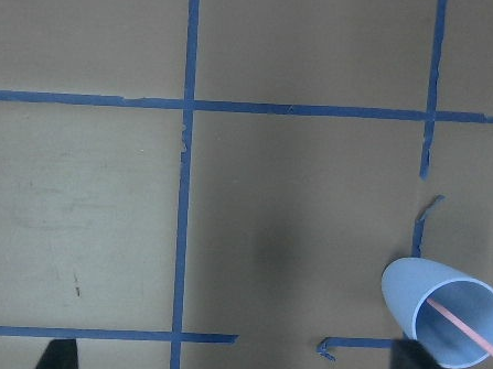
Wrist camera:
> What is the projected distance from the fingertips to the pink chopstick along the approach direction? Tell me briefly.
Around 221 mm forward.
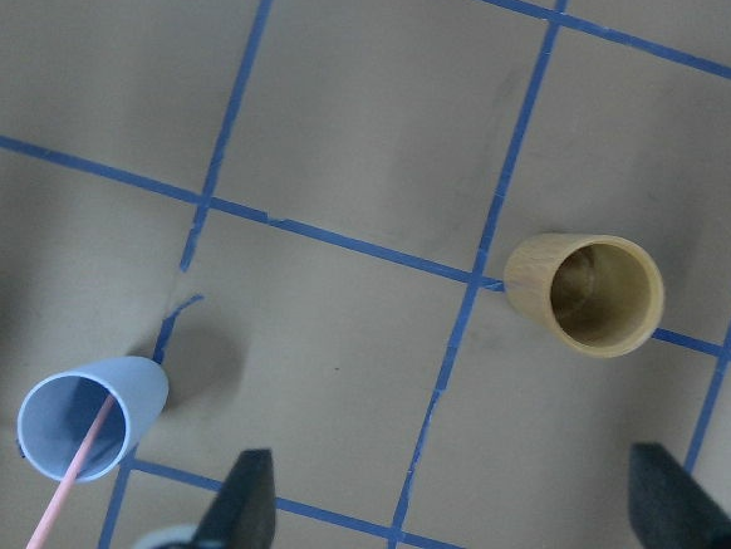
> What is the projected distance from the fingertips to the cup located at x=59, y=410 along the approach direction? Tell me briefly.
Around 281 mm forward.
